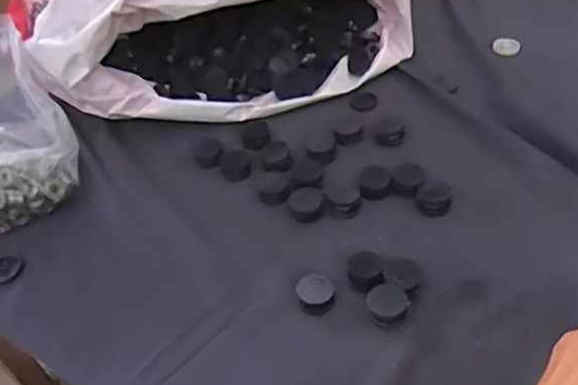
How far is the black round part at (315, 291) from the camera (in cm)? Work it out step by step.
Opposite edges: (314, 273), (314, 315)
Actual size: about 3.7 cm
Size in the image = 315 - 273 = 42 px
Focal length: about 580 px
Distance = focal length * actual size / size in the image = 580 * 3.7 / 42 = 51.1 cm
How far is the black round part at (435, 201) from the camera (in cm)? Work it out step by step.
Opposite edges: (414, 198), (452, 198)
Actual size: about 3.8 cm
Size in the image = 452 - 414 = 38 px
Distance = focal length * actual size / size in the image = 580 * 3.8 / 38 = 58.0 cm
